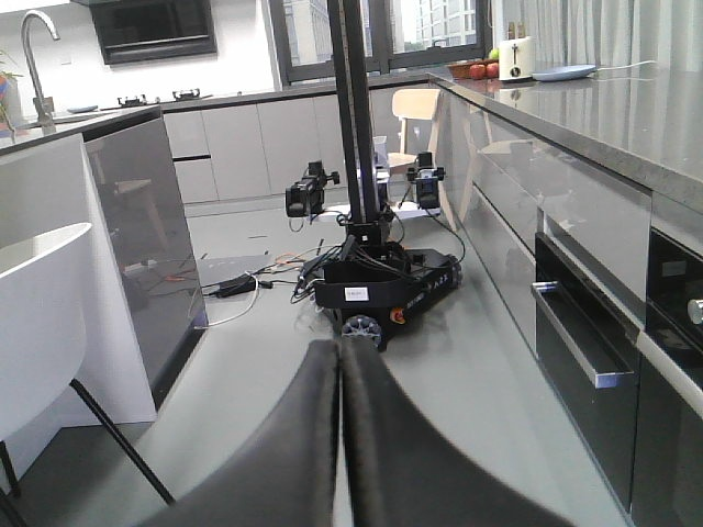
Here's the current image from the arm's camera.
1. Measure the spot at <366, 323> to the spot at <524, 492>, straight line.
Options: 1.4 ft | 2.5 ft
2.5 ft
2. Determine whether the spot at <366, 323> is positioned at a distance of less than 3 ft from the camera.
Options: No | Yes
No
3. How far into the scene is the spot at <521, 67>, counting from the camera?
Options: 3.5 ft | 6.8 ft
6.8 ft
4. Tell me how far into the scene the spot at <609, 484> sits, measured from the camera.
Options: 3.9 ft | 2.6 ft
3.9 ft
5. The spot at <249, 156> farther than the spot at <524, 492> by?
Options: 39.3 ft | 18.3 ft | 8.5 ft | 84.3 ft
8.5 ft
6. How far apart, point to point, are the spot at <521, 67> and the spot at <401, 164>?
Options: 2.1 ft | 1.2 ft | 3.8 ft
2.1 ft
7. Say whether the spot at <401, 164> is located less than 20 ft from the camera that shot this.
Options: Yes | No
Yes
